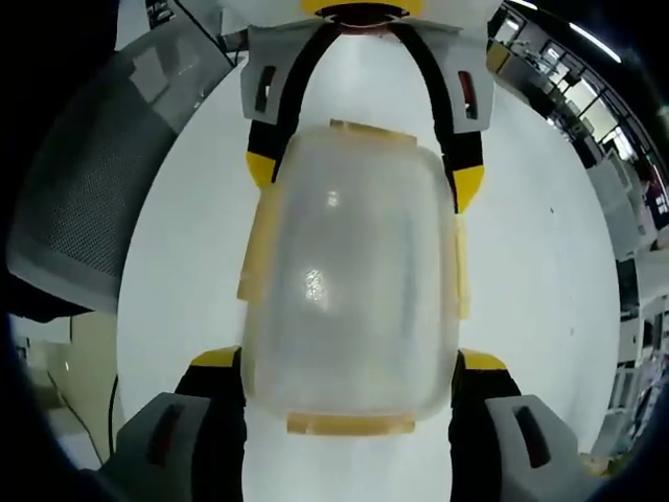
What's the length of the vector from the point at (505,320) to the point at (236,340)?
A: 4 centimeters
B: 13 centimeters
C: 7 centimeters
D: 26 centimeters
D

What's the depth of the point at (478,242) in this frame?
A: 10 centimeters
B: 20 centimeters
B

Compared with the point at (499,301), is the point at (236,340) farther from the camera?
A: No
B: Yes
A

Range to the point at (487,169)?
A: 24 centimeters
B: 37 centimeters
A

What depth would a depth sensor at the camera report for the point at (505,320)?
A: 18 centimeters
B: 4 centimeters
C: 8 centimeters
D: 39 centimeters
A

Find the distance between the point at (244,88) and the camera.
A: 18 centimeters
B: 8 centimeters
B

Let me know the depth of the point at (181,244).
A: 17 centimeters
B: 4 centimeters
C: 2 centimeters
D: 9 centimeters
A

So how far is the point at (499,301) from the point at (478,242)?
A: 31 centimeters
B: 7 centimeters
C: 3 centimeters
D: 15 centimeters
B

